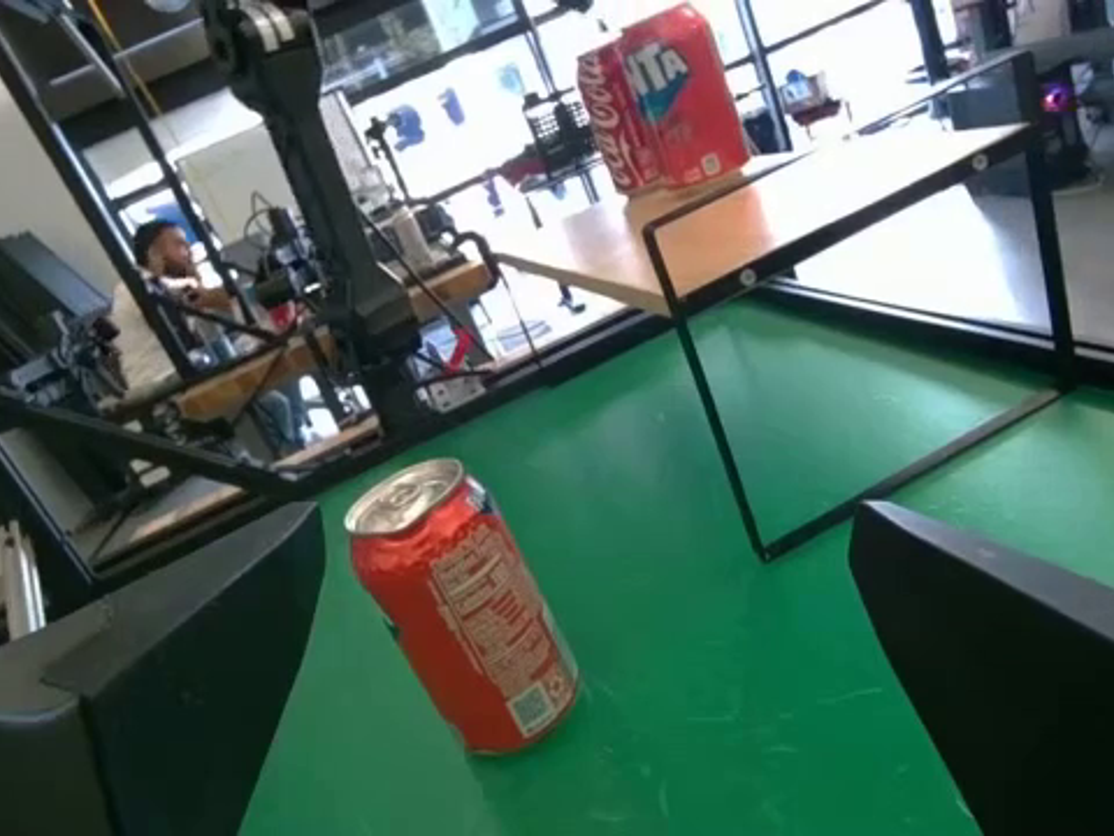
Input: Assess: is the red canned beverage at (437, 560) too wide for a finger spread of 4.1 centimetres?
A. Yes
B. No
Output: A
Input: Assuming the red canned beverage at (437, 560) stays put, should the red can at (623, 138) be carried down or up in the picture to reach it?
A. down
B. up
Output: A
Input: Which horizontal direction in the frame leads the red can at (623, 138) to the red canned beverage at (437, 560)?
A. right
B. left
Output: B
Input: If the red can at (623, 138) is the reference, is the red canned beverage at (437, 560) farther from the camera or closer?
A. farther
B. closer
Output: B
